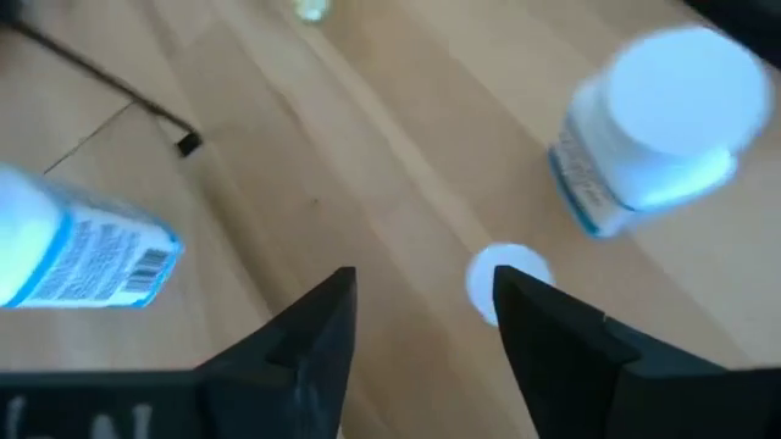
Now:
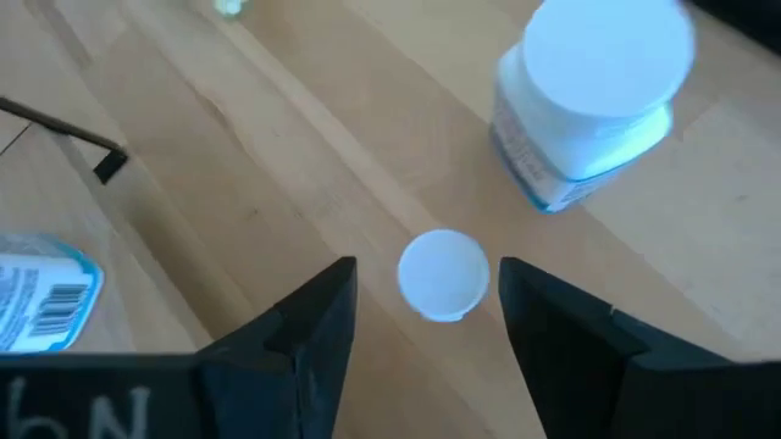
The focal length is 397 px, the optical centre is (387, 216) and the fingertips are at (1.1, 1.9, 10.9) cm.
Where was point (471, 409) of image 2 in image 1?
[504, 411]
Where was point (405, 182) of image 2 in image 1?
[461, 194]
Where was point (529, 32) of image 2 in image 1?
[616, 71]
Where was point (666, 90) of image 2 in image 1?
[735, 137]
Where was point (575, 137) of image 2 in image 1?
[642, 169]
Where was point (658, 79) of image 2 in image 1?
[731, 126]
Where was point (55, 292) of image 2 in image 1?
[148, 254]
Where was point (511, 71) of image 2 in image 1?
[588, 104]
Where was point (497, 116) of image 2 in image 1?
[562, 143]
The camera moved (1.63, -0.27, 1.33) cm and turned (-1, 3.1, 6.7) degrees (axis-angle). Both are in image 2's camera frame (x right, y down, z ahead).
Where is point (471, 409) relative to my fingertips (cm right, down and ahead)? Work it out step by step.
Same point in image 1: (504, 411)
Lens distortion: small
With the camera's turn undone = (504, 411) rotated by (1, -3.1, -6.7) degrees = (501, 386)
Shift in x = 501 - 471 = 30 px
Pixels from centre = 501 - 387 = 114 px
Depth = (focal length * move right - pixels from centre * move ahead) / shift = (397 * 1.63 - 114 * 1.33) / 30 = (647.11 - 151.62) / 30 = 495.49 / 30 = 16.5 cm
Right of the camera = (x - centre x) * depth / focal length = (471 - 387) * 16.5 / 397 = 3.5 cm
Down from the camera = (y - centre y) * depth / focal length = (409 - 216) * 16.5 / 397 = 8.0 cm
Offset = (right, down, depth) - fingertips = (3.5, 8.0, 16.5) - (1.1, 1.9, 10.9) = (2.4, 6.1, 5.6) cm
Between the fingers? no
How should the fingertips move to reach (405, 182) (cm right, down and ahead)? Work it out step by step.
Same point in image 1: (461, 194)
Lens distortion: small
With the camera's turn undone = (461, 194) rotated by (1, -3.1, -6.7) degrees = (436, 180)
Shift in x = 436 - 405 = 31 px
Pixels from centre = 436 - 387 = 49 px
Depth = (focal length * move right - pixels from centre * move ahead) / shift = (397 * 1.63 - 49 * 1.33) / 31 = (647.11 - 65.17) / 31 = 581.94 / 31 = 18.8 cm
Right of the camera = (x - centre x) * depth / focal length = (405 - 387) * 18.8 / 397 = 0.9 cm
Down from the camera = (y - centre y) * depth / focal length = (182 - 216) * 18.8 / 397 = -1.6 cm
Offset = (right, down, depth) - fingertips = (0.9, -1.6, 18.8) - (1.1, 1.9, 10.9) = (-0.2, -3.5, 7.9) cm
Between the fingers? no
